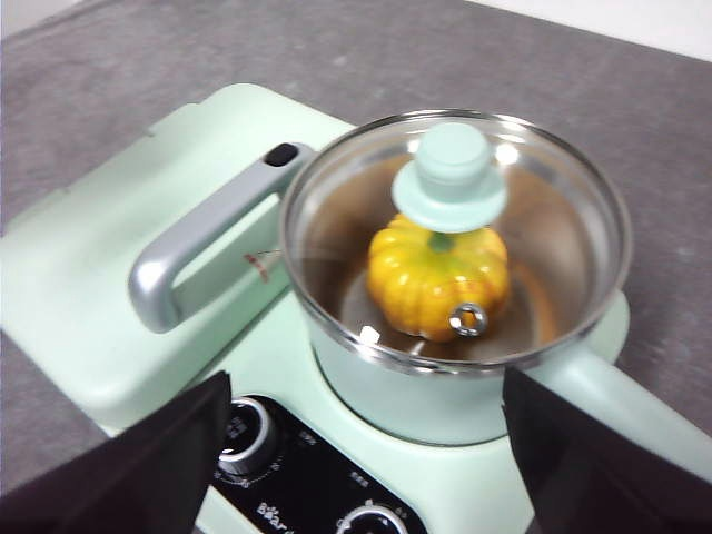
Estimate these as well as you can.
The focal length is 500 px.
If someone wants to set a spoon beside the lid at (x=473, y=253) on the same side as the gripper, which side, right or left, in the camera's view should they use?
[1] right [2] left
[2]

With x increasing to the right across the image, is the x-coordinate of the knob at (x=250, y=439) greater than that of the pumpkin?
[1] no [2] yes
[1]

Which side of the gripper, from the camera's view, would an incorrect description put the knob on, right or left?
[1] left [2] right
[2]

If y increases upward from the bottom of the image, is the y of the lid minus the y of the knob positive or negative?
[1] negative [2] positive
[2]

Looking at this photo directly, which side of the picture is the lid on, right or left?
[1] right [2] left
[1]

